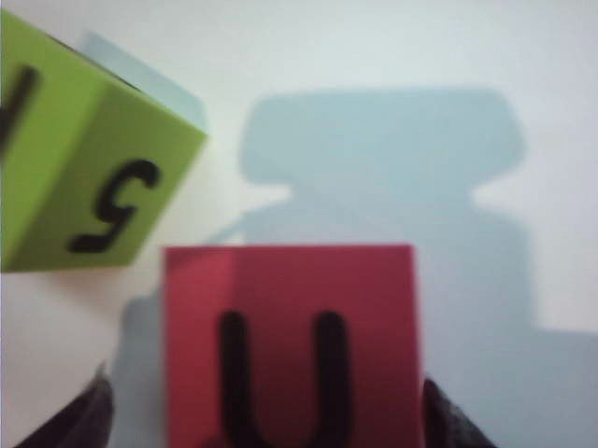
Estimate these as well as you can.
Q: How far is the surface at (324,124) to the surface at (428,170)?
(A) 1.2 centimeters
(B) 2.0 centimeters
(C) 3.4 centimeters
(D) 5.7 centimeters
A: C
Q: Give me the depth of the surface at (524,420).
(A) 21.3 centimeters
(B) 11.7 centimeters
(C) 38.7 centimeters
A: B
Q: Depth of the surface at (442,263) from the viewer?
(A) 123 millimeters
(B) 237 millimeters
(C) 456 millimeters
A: A
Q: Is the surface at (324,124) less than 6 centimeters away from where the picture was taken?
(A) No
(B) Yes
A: A
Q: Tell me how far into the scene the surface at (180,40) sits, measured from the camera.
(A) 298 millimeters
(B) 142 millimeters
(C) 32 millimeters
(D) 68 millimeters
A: B
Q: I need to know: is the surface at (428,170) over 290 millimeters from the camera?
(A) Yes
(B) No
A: B
